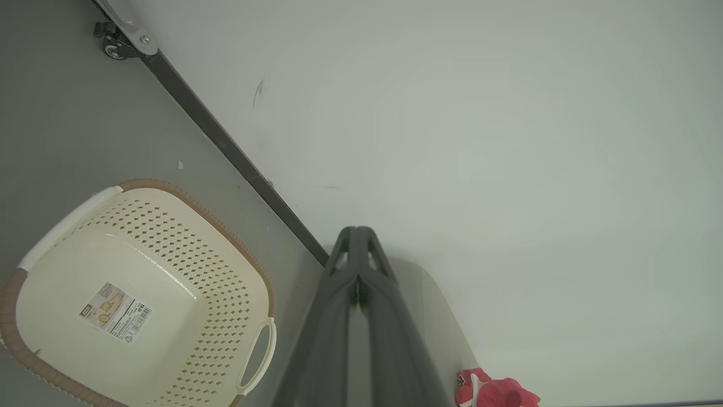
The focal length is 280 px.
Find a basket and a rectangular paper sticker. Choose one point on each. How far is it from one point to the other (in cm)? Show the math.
Basket: pixel (136, 301), depth ≈ 39.9 cm
Rectangular paper sticker: pixel (114, 311), depth ≈ 37.0 cm
Offset across the image ≈ 1.2 cm
Depth offset = 39.9 − 37.0 = 2.9 cm
Distance = √(offset across the image² + depth offset²) = √(1.2² + 2.9²) = 3.1 cm
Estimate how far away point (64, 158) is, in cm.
36.1
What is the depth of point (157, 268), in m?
0.430
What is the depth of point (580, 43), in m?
0.391
